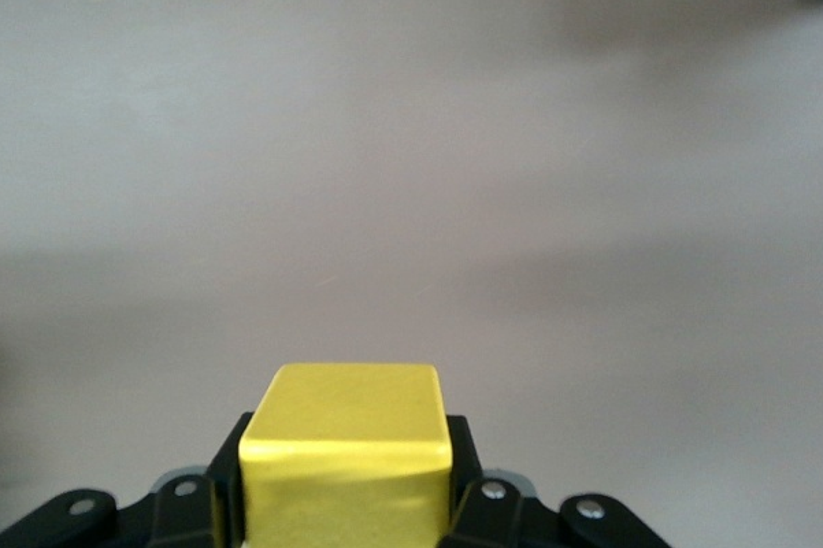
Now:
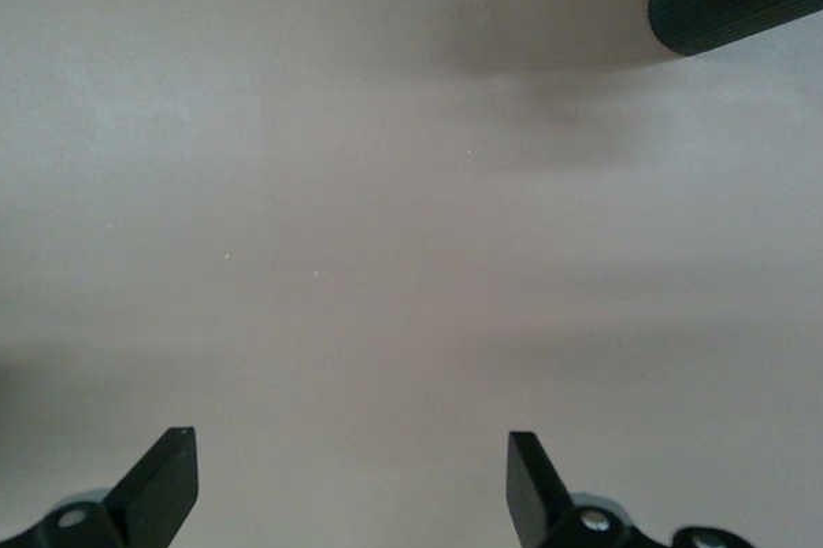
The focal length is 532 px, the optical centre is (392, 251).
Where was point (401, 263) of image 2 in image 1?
[514, 272]
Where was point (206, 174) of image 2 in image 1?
[296, 196]
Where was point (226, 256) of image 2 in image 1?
[325, 281]
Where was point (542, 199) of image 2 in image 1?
[667, 188]
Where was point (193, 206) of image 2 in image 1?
[285, 231]
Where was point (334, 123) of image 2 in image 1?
[433, 127]
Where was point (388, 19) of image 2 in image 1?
[486, 3]
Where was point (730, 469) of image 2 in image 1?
out of view
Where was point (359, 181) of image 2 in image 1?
[464, 188]
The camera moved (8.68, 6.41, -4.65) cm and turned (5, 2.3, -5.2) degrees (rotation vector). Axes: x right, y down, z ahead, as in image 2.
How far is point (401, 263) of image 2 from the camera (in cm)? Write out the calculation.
Match in image 1: (514, 272)
Lens distortion: small
Corrected for the turn = (514, 272) rotated by (-5, -2.3, 5.2) degrees = (488, 328)
Shift in x = 488 - 401 = 87 px
Pixels from centre = 488 - 392 = 96 px
Depth = (focal length · move right - pixels from centre · move ahead) / shift = (532 · 8.68 - 96 · (-4.65)) / 87 = (4617.76 - (-446.4)) / 87 = 5064.16 / 87 = 58.2 cm
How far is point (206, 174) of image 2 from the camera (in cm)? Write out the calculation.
Match in image 1: (296, 196)
Lens distortion: small
Corrected for the turn = (296, 196) rotated by (-5, -2.3, 5.2) degrees = (278, 233)
Shift in x = 278 - 206 = 72 px
Pixels from centre = 278 - 392 = -114 px
Depth = (focal length · move right - pixels from centre · move ahead) / shift = (532 · 8.68 - (-114) · (-4.65)) / 72 = (4617.76 - 530.1) / 72 = 4087.66 / 72 = 56.8 cm
